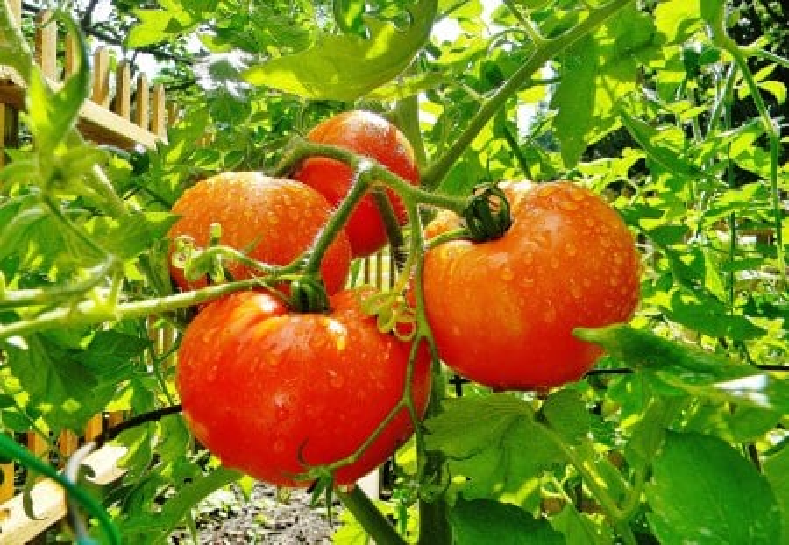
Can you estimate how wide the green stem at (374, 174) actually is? 0.6 centimeters.
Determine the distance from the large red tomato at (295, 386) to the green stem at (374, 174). 8.0 centimeters.
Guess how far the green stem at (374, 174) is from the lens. 51.5 centimeters.
